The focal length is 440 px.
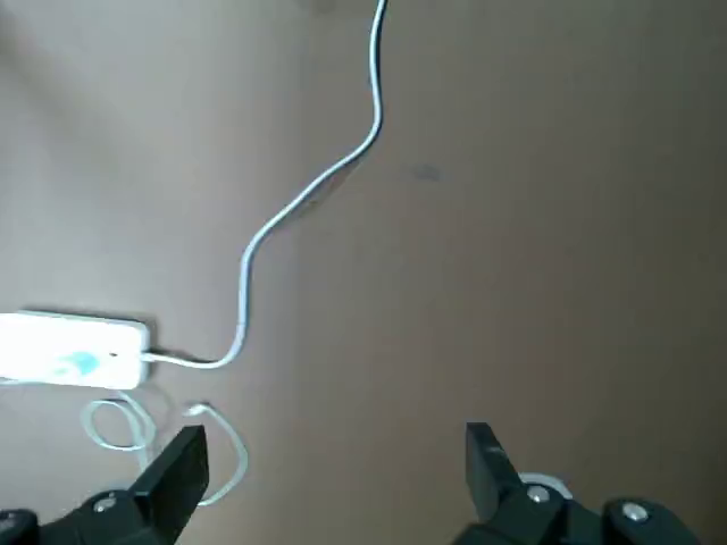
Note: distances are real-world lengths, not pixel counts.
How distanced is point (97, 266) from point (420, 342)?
0.460 meters

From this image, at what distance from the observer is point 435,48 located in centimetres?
58.9

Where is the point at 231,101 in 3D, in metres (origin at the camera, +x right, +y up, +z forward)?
(-0.179, 0.231, 0.585)

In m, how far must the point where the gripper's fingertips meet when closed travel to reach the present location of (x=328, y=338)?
0.469

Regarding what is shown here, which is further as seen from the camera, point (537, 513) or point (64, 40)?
point (64, 40)

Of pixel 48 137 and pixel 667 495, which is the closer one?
pixel 48 137

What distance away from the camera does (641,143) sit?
0.612 m

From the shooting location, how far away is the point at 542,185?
61.2 cm

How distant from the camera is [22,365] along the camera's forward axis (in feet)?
1.900

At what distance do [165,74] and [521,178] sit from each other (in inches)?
19.75

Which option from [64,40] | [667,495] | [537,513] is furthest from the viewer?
[667,495]

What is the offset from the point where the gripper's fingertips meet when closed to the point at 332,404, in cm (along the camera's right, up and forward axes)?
(-3.8, -13.2, 47.5)

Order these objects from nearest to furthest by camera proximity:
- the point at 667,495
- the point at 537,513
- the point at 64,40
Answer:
the point at 537,513 → the point at 64,40 → the point at 667,495

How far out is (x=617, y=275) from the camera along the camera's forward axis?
24.72 inches

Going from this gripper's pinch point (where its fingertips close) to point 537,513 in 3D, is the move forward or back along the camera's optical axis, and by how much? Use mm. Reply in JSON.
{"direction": "back", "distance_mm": 66}

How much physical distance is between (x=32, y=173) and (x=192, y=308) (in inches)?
10.88

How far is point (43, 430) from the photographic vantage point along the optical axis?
616 mm

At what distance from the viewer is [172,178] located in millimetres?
592

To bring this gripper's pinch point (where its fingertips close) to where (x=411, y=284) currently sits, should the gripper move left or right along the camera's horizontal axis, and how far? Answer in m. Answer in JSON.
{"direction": "right", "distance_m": 0.074}

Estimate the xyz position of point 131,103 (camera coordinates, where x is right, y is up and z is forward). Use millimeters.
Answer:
(-311, 227, 580)

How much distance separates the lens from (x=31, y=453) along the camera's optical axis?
2.027 feet

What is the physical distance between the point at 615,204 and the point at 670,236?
3.78 inches

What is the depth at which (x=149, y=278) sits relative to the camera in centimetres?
60.3

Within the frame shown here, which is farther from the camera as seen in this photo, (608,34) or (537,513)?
(608,34)

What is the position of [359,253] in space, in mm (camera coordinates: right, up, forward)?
(-8, 29, 612)

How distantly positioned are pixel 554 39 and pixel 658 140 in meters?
0.203

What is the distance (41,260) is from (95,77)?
25.7cm
